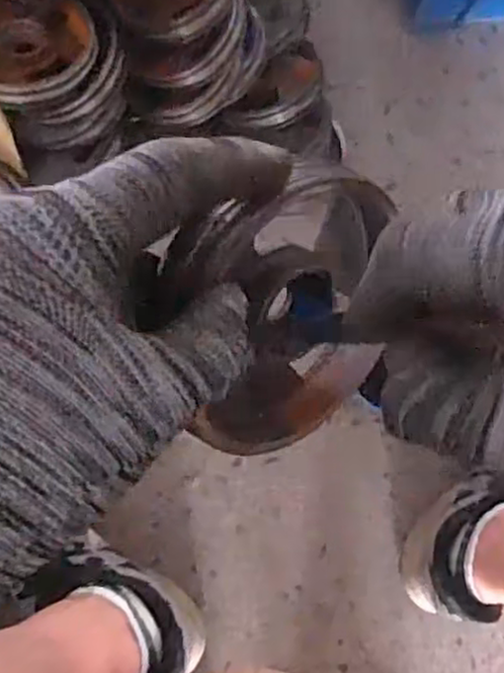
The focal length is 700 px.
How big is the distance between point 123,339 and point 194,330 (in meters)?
0.022

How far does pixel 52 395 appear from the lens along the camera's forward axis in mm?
180

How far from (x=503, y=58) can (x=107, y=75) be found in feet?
1.435

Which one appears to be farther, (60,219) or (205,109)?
(205,109)

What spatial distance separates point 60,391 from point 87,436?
0.046 ft

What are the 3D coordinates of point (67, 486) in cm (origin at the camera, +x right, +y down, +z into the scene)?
(-4.5, 3.7, 18.7)

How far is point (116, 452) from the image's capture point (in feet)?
0.631

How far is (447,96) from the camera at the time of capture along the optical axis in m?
0.737

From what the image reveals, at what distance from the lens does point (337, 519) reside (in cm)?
72.5

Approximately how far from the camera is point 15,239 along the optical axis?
0.176 metres

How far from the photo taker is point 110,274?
18.7cm

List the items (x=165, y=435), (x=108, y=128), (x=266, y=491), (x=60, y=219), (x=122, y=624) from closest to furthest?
(x=60, y=219)
(x=165, y=435)
(x=122, y=624)
(x=108, y=128)
(x=266, y=491)

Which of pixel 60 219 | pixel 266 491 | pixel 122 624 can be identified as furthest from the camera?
pixel 266 491

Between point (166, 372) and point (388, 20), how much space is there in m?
0.687

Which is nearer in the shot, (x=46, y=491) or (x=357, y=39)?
(x=46, y=491)

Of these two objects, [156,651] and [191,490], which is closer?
[156,651]

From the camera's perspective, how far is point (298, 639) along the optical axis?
72.1 cm

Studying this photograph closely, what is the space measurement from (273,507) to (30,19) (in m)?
0.508

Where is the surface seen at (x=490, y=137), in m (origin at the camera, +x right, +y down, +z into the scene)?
(0.261, -0.218, 0.729)

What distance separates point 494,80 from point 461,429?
63.1 cm

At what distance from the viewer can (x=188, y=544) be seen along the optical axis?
721 millimetres

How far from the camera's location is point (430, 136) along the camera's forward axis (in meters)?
0.727

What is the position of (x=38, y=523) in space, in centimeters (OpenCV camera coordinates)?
(-5.2, 4.6, 18.6)
